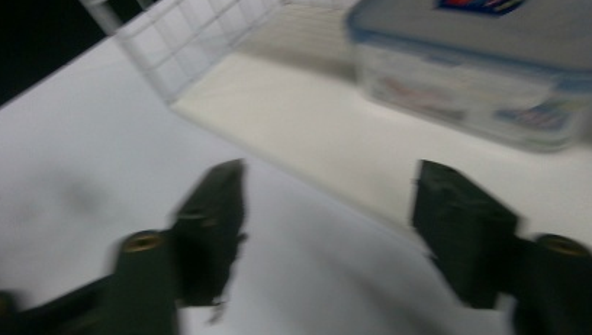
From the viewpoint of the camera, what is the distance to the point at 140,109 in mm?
291

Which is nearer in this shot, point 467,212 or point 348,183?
point 467,212

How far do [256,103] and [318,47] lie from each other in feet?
0.24

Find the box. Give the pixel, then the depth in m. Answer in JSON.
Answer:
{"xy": [492, 76], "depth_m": 0.130}

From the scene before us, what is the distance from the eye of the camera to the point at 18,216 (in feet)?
0.79

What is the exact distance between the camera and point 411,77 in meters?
0.16

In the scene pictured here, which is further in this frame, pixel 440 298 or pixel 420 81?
pixel 420 81

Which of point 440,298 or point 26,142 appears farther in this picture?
point 26,142

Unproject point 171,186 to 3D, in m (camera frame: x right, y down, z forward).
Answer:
(-0.086, 0.013, 0.220)

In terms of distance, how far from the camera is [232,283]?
165 mm

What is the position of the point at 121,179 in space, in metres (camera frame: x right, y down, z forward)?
(-0.132, 0.009, 0.239)

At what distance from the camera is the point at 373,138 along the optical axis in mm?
181

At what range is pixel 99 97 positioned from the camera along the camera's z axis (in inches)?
12.78

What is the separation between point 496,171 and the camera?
149 mm

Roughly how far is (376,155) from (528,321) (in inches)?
4.78

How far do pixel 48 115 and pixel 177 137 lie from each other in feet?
0.60

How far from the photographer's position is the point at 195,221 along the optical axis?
6.7 centimetres
